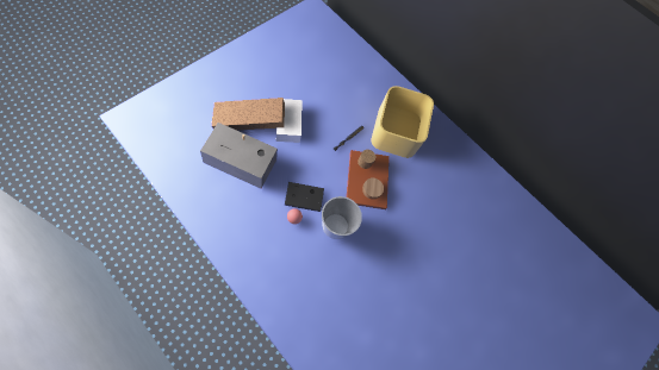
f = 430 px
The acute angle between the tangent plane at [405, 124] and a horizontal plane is 0 degrees.
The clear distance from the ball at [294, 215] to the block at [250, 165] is 8.4 centimeters.
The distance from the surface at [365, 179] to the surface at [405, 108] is 23.2 centimeters.
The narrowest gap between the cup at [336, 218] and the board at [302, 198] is 1.5 centimeters.
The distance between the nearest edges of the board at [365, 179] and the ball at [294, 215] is 10.7 centimeters.
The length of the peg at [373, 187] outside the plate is 1.5 centimeters.
